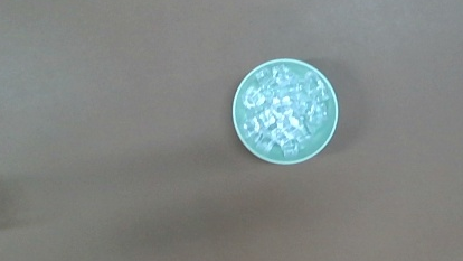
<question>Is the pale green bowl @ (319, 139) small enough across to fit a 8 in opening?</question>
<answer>yes</answer>
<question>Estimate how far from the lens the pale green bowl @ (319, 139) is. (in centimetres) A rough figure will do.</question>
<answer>56 cm from the camera.</answer>
